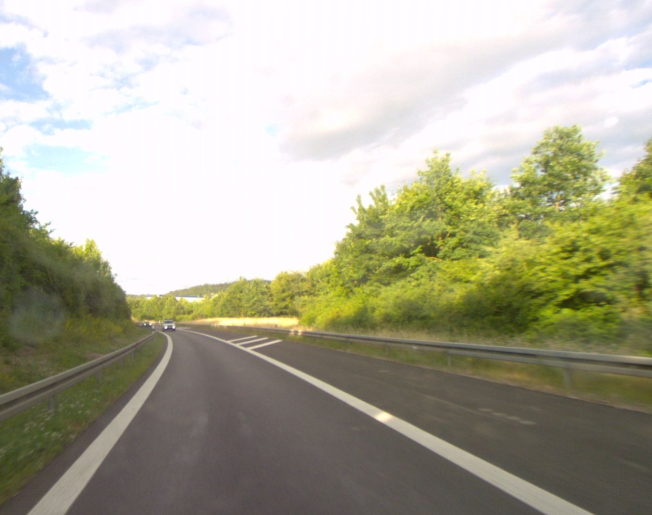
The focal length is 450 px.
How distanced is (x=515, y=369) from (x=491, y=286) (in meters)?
8.70

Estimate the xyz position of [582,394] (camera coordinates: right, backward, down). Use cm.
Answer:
(444, -938, 256)

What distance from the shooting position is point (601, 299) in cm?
1474

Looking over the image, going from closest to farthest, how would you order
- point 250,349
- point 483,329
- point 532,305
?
1. point 532,305
2. point 483,329
3. point 250,349

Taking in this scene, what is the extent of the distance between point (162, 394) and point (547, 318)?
12204 mm

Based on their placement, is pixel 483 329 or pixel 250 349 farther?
pixel 250 349

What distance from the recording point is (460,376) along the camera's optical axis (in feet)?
39.4

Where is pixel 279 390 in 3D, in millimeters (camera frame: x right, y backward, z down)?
(-1097, -10119, 3022)

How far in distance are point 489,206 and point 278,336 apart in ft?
51.1

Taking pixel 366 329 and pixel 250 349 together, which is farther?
pixel 366 329

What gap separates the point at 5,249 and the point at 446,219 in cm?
2467

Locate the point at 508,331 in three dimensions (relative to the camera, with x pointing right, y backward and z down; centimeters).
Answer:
(625, -1839, 281)

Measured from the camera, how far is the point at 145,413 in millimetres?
7498

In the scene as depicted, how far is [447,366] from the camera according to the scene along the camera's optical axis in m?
13.7

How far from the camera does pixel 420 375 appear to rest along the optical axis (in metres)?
12.5

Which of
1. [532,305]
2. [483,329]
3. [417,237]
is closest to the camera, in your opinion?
[532,305]

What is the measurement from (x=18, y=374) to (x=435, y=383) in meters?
10.2

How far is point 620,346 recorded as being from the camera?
561 inches

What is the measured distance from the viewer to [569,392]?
9.29m

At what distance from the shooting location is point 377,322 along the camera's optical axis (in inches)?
1004

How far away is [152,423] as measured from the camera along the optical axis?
22.1ft

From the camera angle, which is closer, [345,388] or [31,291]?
[345,388]

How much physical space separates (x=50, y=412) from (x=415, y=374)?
9555 mm
